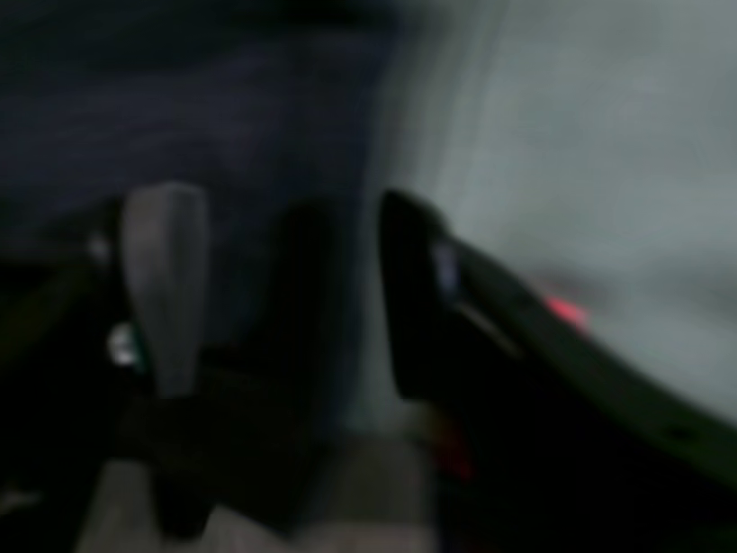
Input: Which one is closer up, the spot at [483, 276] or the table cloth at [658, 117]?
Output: Pretty sure it's the spot at [483, 276].
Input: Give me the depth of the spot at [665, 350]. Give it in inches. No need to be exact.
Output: 6 in or so.
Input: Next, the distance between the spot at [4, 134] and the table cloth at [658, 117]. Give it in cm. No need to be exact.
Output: 17 cm
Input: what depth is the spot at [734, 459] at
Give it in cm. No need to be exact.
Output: I'd estimate 6 cm.
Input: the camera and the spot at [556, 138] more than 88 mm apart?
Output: yes
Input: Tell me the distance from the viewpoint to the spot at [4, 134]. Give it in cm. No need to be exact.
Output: I'd estimate 11 cm.
